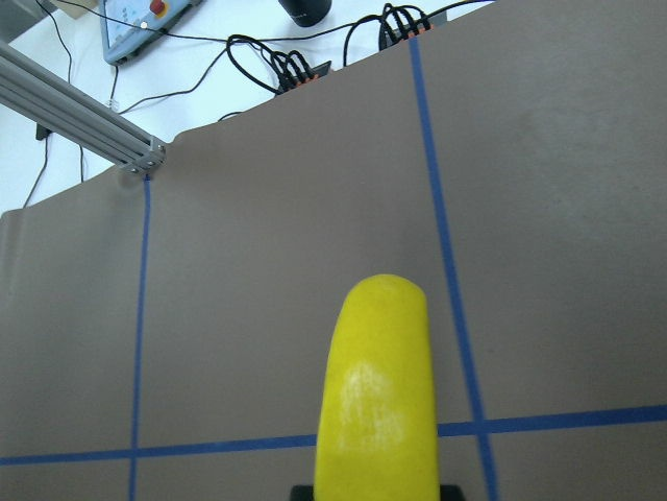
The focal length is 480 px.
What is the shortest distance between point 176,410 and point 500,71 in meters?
0.487

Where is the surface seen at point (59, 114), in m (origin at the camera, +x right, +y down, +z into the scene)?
(-0.322, -0.158, 0.564)

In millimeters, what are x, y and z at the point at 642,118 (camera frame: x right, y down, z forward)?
(248, -105, 385)

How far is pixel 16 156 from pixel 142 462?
932mm

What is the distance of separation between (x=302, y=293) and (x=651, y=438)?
0.311 metres

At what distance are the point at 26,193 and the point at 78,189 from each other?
1.349ft

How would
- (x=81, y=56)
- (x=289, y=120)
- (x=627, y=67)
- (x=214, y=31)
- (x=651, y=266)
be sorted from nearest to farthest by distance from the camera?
(x=651, y=266) → (x=627, y=67) → (x=289, y=120) → (x=214, y=31) → (x=81, y=56)

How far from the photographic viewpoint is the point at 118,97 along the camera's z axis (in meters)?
0.991

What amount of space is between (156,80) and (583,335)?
88.0 centimetres

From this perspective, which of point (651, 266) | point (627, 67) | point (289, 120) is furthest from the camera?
point (289, 120)

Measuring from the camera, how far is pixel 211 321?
1.784 ft

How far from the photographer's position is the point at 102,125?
0.593 meters

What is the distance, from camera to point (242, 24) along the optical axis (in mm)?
859

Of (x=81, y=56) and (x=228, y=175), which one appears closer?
(x=228, y=175)

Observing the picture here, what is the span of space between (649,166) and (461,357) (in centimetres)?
21.0

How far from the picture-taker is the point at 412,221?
458 mm

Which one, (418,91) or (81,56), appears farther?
(81,56)

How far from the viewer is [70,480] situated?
1.901 ft

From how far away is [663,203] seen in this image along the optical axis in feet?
1.182

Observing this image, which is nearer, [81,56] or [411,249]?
[411,249]

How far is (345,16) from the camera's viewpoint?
73.8cm

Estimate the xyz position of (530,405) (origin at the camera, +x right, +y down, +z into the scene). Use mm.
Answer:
(149, 118, 363)

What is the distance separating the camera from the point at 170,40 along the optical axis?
37.61 inches
